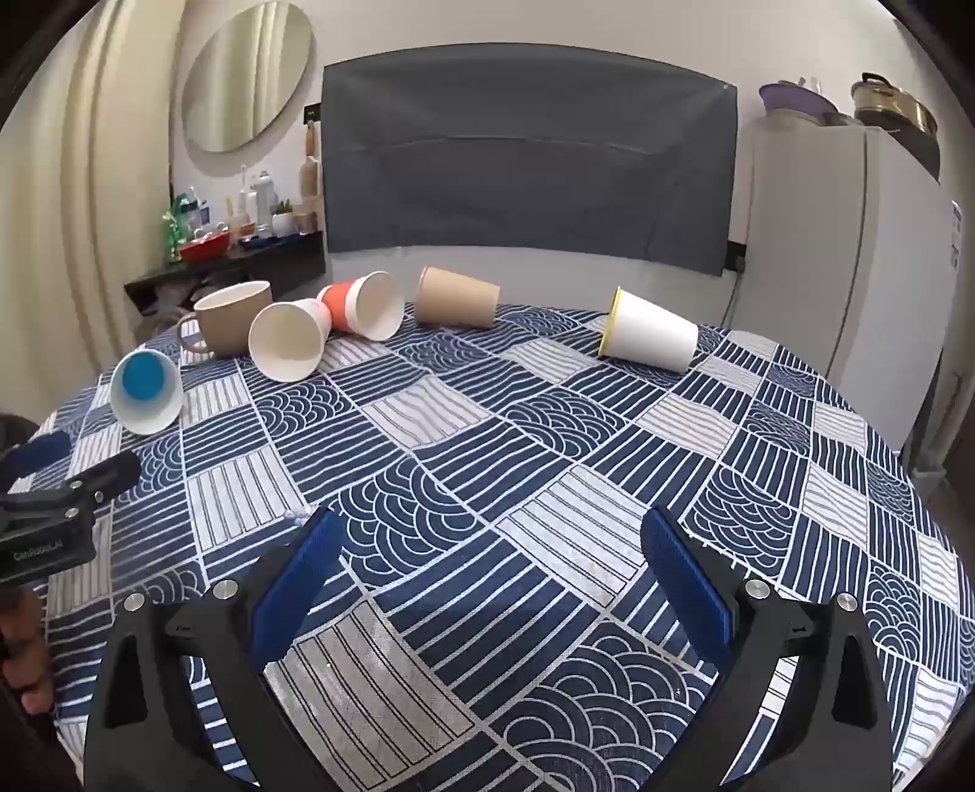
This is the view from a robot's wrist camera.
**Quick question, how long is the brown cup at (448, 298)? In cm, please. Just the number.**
8.9

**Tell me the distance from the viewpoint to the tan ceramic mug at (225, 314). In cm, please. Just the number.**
32.6

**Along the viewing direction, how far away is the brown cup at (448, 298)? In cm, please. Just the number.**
39.7

